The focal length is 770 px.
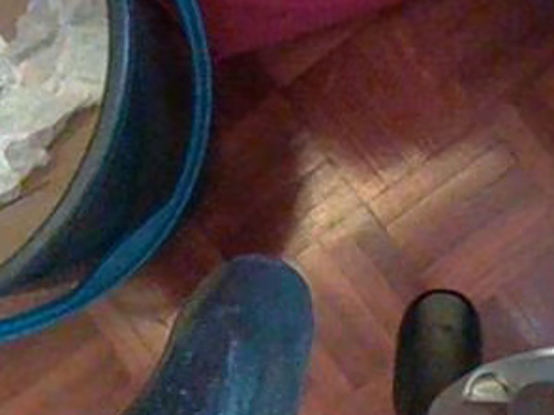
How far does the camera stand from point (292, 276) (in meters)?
0.097

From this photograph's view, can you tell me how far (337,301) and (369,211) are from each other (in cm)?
8.1

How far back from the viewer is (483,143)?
623 millimetres

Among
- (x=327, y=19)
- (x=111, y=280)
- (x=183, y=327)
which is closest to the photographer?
(x=183, y=327)

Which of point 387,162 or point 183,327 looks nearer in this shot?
point 183,327

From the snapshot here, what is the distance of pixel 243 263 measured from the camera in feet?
0.309

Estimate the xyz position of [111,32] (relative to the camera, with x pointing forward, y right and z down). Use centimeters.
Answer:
(40.4, -8.2, -8.7)

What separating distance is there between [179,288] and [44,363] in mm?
133

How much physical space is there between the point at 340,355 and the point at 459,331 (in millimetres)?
103

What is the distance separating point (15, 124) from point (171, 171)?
100mm

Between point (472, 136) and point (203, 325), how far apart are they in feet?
1.894

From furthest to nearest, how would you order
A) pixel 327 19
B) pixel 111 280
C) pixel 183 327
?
pixel 327 19
pixel 111 280
pixel 183 327

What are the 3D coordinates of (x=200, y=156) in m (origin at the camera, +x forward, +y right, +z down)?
(0.500, -0.048, -0.031)

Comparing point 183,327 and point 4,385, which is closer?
point 183,327

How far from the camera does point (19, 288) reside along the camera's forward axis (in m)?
0.425

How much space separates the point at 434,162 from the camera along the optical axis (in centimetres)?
62.9

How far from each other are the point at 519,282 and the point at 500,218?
5.6cm

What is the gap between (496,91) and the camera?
624 millimetres

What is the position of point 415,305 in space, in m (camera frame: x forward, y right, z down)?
(0.623, 0.115, 0.083)

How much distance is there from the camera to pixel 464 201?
62.2 centimetres

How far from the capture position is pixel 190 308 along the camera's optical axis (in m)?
0.085

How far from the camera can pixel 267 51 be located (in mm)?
660

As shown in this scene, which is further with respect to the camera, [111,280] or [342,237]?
[342,237]
